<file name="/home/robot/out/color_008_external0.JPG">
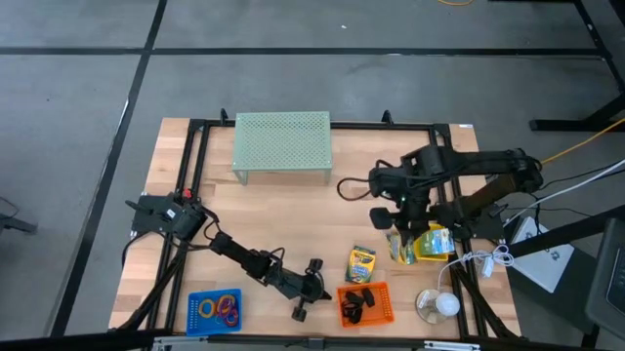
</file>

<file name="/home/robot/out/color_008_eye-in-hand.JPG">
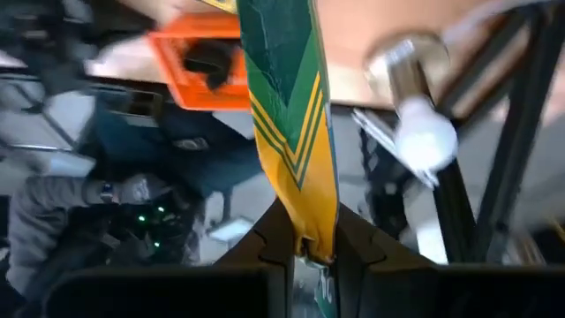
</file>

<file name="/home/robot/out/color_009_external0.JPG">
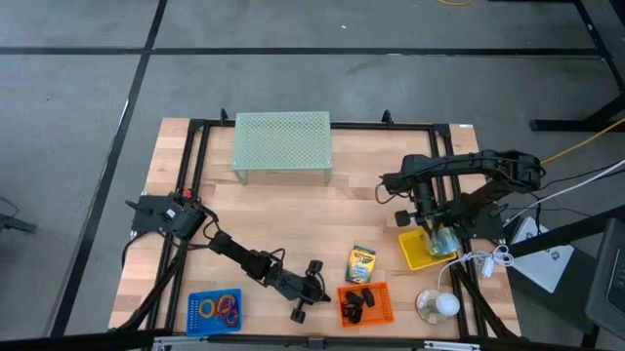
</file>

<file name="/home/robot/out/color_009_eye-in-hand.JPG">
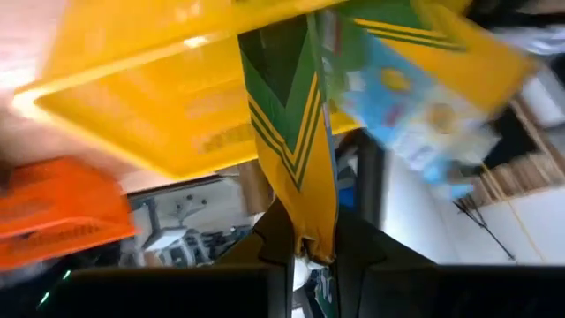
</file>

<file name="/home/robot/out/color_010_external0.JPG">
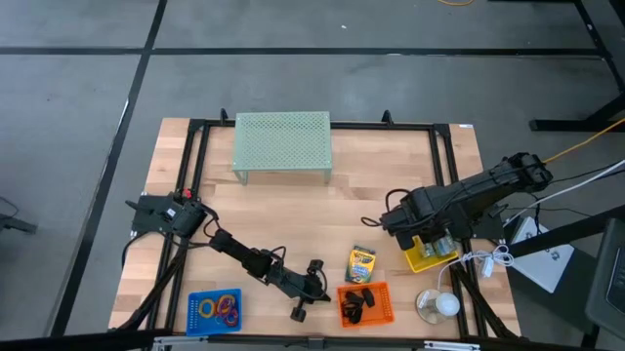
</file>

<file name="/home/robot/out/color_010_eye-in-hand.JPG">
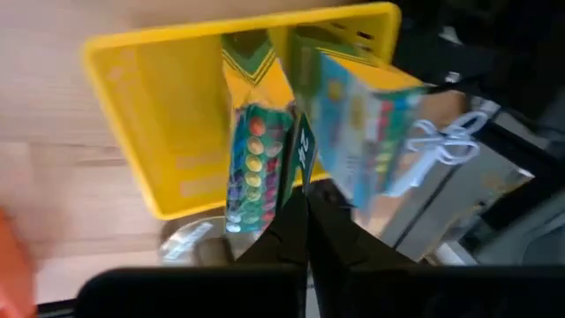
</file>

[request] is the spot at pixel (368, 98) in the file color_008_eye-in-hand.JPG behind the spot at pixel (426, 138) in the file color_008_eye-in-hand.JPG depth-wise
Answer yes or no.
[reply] Yes
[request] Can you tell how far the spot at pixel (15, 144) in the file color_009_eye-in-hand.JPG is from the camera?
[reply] The camera is 20.2 centimetres from the spot at pixel (15, 144) in the file color_009_eye-in-hand.JPG.
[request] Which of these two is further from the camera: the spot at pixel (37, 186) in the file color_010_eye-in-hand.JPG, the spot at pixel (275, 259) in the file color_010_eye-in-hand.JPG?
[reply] The spot at pixel (37, 186) in the file color_010_eye-in-hand.JPG is more distant.
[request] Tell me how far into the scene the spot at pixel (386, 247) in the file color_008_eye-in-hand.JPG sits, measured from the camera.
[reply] It's roughly 6.5 centimetres from the lens.
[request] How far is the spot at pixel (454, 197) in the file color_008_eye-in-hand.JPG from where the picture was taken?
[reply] 33.8 centimetres or so.
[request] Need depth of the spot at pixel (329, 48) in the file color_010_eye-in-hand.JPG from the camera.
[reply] Maybe 16.5 centimetres.
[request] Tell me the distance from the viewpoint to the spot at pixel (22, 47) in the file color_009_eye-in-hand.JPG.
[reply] Somewhere near 13.4 centimetres.
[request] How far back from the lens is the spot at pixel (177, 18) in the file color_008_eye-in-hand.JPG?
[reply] About 31.8 centimetres from the camera.
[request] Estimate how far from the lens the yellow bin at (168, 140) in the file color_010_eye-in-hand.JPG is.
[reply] Close to 20.5 centimetres.
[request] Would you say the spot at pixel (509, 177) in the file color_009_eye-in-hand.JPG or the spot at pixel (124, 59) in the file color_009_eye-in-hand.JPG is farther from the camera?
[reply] The spot at pixel (509, 177) in the file color_009_eye-in-hand.JPG, I'd say.
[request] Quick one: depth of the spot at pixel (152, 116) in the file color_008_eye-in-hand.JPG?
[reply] I'd estimate 40.7 centimetres.
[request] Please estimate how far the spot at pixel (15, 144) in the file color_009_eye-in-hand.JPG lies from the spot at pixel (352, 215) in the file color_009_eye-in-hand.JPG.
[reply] Approximately 24.2 centimetres.
